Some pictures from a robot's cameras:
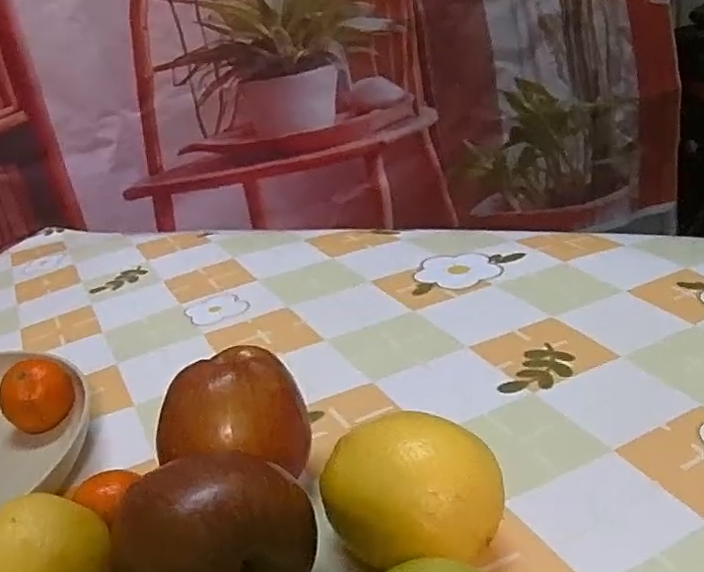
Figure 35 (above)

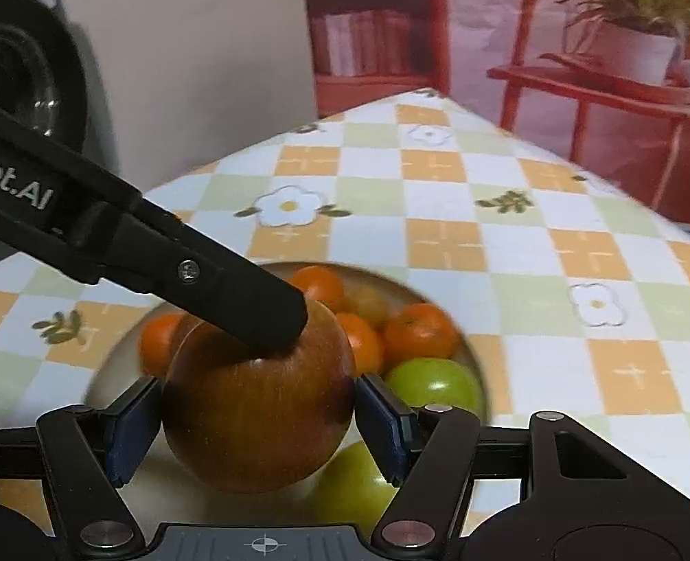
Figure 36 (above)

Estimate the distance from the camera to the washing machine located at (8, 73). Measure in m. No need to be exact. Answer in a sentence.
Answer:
The camera is 0.90 meters from the washing machine located at (8, 73).
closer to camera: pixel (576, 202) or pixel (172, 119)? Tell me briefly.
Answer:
Pixel (576, 202).
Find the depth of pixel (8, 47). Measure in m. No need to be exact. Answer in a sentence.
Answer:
Pixel (8, 47) sits about 0.84 meters away.
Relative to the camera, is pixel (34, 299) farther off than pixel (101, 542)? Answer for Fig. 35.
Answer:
Yes
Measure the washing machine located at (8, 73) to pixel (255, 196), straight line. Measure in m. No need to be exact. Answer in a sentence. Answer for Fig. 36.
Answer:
The distance is about 0.92 meters.
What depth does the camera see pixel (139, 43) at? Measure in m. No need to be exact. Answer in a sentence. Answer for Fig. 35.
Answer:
It's roughly 0.89 meters from the lens.
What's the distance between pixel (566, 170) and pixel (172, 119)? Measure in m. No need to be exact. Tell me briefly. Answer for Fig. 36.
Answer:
About 1.02 meters apart.
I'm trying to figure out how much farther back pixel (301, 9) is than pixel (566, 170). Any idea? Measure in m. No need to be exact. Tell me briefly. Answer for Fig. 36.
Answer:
Roughly 0.52 meters.
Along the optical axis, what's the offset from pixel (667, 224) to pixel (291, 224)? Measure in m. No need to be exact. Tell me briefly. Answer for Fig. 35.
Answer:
-0.28 meters.
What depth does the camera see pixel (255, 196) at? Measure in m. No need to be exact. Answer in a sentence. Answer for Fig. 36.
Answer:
The depth is 0.41 meters.
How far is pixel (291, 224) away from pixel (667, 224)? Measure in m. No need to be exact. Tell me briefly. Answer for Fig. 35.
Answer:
Close to 0.75 meters.
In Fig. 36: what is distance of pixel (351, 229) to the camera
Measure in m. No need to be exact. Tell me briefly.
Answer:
Close to 0.37 meters.
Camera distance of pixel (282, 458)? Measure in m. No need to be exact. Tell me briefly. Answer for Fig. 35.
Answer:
About 0.27 meters.
